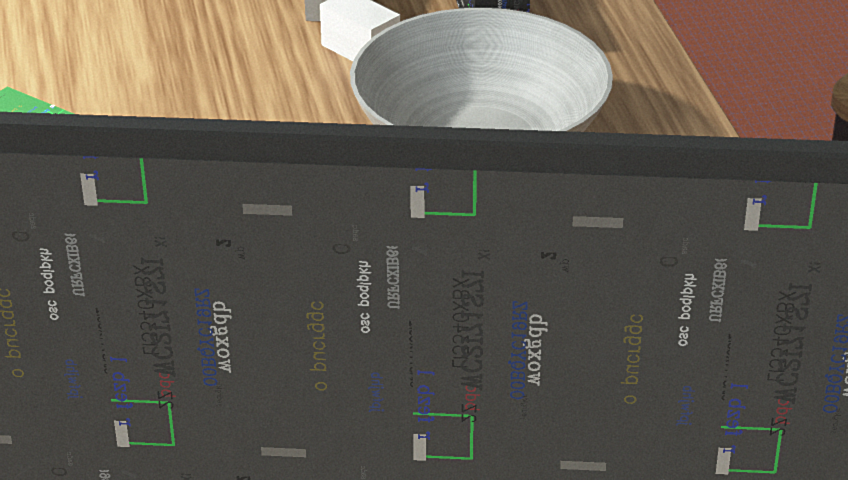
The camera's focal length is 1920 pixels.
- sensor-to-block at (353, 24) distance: 1.4 m.
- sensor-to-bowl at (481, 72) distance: 1.3 m.
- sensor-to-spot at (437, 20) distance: 1.3 m.
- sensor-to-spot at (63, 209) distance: 0.5 m.
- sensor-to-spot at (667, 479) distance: 0.6 m.
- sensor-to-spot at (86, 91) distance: 1.3 m.
